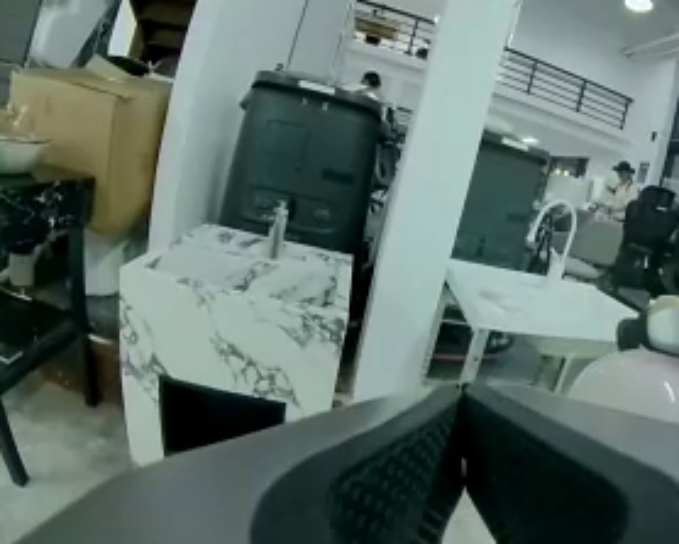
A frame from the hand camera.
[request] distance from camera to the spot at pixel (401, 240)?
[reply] Approx. 114.0 centimeters
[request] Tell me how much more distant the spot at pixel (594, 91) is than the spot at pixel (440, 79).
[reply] Approx. 433.5 centimeters
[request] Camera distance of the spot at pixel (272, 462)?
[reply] Approx. 7.7 centimeters
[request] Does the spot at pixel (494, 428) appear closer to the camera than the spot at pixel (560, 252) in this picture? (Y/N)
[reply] Y
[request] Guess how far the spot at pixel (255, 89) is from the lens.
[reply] Approx. 135.6 centimeters
